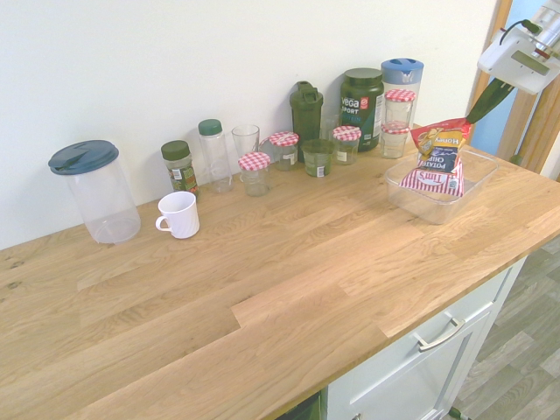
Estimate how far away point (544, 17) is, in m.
0.607
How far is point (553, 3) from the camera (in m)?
0.541
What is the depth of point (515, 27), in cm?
60.1
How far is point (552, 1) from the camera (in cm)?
53.7
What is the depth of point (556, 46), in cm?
61.3
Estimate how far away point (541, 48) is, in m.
0.629
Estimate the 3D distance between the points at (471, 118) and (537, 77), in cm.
13.4
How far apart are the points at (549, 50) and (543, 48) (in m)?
0.012
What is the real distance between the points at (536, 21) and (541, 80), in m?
0.133
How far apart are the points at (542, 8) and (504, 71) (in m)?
0.114
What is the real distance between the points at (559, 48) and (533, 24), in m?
0.062
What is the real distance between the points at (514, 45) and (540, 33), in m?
0.053
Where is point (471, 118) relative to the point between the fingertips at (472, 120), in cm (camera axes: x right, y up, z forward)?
-0.6, 0.2, -0.7
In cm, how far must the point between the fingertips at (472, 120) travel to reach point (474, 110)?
2.3
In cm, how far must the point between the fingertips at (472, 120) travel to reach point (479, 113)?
2.8
